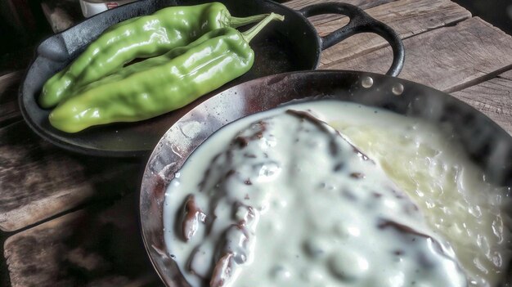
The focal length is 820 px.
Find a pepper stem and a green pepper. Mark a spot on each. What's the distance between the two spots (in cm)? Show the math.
Pepper stem: pixel (261, 26), depth ≈ 65.4 cm
Green pepper: pixel (162, 82), depth ≈ 60.1 cm
Gap across the image ≈ 8.8 cm
Depth gap = 65.4 - 60.1 = 5.3 cm
Straight-line distance = sqrt(gap across the image^2 + depth gap^2) = sqrt(8.8^2 + 5.3^2) = 10.3 cm
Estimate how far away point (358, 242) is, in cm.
44.7
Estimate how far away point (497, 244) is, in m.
0.454
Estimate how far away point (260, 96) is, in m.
0.526
